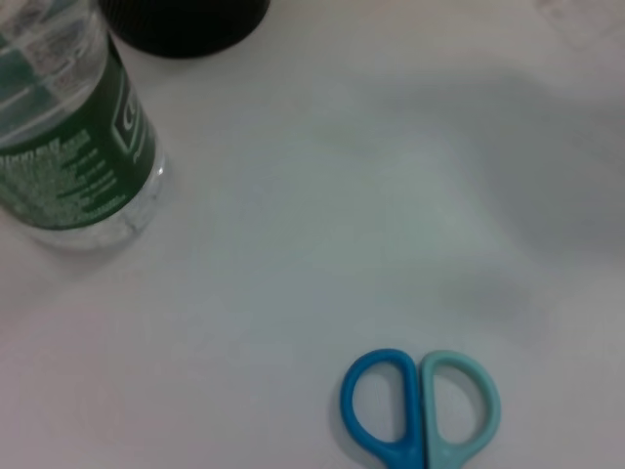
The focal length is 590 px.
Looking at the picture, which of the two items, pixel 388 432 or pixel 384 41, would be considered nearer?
pixel 388 432

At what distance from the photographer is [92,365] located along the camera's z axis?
0.701 ft

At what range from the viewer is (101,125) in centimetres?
17.2

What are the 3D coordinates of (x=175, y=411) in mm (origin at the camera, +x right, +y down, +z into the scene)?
(-45, 60, 207)

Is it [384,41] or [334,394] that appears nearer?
[334,394]

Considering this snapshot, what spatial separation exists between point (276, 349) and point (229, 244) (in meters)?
0.04

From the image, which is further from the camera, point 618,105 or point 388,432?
point 618,105

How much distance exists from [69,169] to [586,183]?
0.19 meters

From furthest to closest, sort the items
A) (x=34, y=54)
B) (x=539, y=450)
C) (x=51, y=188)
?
1. (x=539, y=450)
2. (x=51, y=188)
3. (x=34, y=54)

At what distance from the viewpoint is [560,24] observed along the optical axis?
10.63 inches

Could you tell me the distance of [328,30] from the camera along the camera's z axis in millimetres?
270

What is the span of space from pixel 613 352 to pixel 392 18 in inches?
6.60

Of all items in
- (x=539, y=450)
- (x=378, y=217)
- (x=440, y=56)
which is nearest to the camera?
(x=539, y=450)

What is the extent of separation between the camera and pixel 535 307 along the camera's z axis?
8.68 inches

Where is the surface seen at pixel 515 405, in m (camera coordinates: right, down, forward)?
(0.072, 0.058, 0.207)

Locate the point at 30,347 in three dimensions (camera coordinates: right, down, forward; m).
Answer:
(-0.099, 0.040, 0.216)

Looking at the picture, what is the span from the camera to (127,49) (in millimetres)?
267

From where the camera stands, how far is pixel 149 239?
0.23 m

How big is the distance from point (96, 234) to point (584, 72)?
21.3 cm

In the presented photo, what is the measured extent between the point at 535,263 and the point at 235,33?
158 millimetres

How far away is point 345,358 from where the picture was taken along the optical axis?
8.41 inches

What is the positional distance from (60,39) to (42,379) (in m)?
0.12

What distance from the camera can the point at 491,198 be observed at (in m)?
0.24
